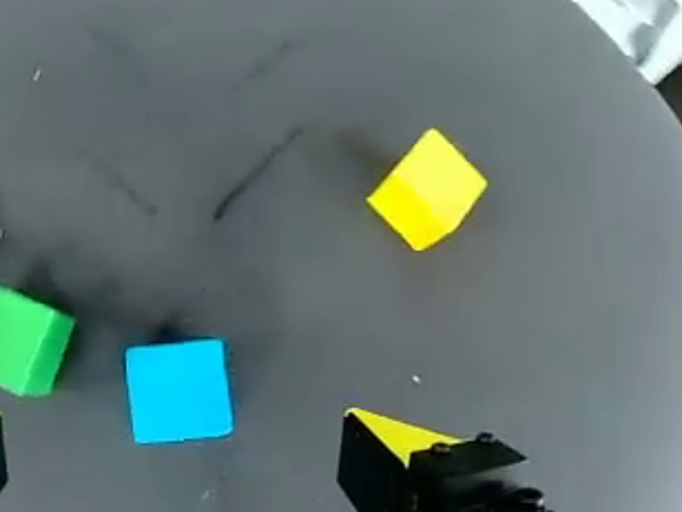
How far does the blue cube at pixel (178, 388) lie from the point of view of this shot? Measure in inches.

approximately 5.0 inches

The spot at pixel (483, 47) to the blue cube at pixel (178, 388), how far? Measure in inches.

approximately 9.1 inches

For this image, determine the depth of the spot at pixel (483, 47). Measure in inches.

approximately 9.4 inches

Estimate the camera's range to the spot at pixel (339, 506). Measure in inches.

approximately 6.4 inches

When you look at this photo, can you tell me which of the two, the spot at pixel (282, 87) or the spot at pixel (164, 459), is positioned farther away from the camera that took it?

the spot at pixel (282, 87)

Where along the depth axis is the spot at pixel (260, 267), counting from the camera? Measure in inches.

approximately 6.8 inches

